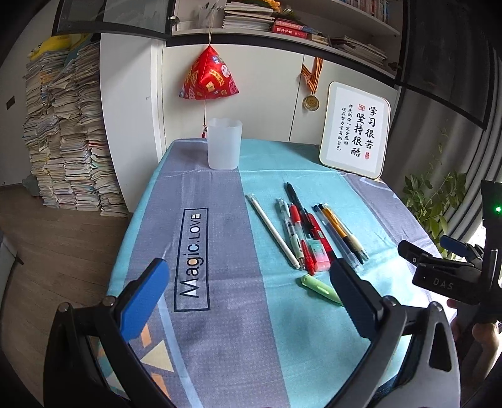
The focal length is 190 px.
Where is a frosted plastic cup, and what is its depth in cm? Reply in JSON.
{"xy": [223, 132], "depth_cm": 33.9}
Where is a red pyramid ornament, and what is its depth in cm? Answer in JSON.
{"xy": [208, 80], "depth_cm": 45.5}
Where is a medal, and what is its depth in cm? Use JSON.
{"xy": [311, 102], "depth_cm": 65.5}
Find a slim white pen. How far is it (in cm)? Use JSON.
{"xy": [251, 197], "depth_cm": 32.7}
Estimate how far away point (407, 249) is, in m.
0.154
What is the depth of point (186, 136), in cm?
71.5
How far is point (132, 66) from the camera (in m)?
0.437
